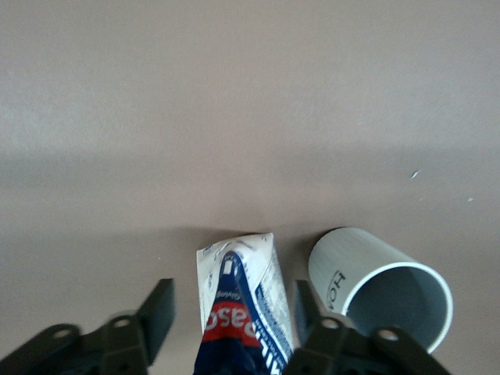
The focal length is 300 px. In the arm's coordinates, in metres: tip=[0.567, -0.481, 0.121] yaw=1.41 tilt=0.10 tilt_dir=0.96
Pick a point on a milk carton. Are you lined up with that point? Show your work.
Milk carton: at (241, 311)
Where the gripper would land: (233, 305)
Gap right in the image ≈ 0.002 m
Gap up in the image ≈ 0.011 m
Image right, in the arm's axes = (cos(yaw), sin(yaw)) = (cos(1.41), sin(1.41)) = (0.160, 0.987)
Image up, in the arm's axes = (-sin(yaw), cos(yaw)) = (-0.987, 0.160)
Move = gap right × image right + gap up × image up = 0.002 × (0.160, 0.987) + 0.011 × (-0.987, 0.160) = (-0.011, 0.004) m
New position = tip + move = (0.567, -0.481) + (-0.011, 0.004) = (0.556, -0.477) m
Distance to move = √((-0.011)² + 0.004²) = 0.012 m
Lined up (within 0.02 m)? 0.012 < 0.02, so yes
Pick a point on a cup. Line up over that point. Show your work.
Cup: at (380, 291)
Where the gripper would land: (233, 305)
Gap right in the image ≈ 0.140 m
Gap up in the image ≈ -0.051 m (as if seen from straight overhead; perspective puts the point's pixel above the landing spot)
Image right, in the arm's axes = (cos(yaw), sin(yaw)) = (cos(1.41), sin(1.41)) = (0.160, 0.987)
Image up, in the arm's axes = (-sin(yaw), cos(yaw)) = (-0.987, 0.160)
Move = gap right × image right + gap up × image up = 0.140 × (0.160, 0.987) + (-0.051) × (-0.987, 0.160) = (0.073, 0.130) m
New position = tip + move = (0.567, -0.481) + (0.073, 0.130) = (0.640, -0.351) m
Distance to move = √(0.073² + 0.130²) = 0.149 m
Lined up already (within 0.02 m)? 0.149 ≥ 0.02, so no
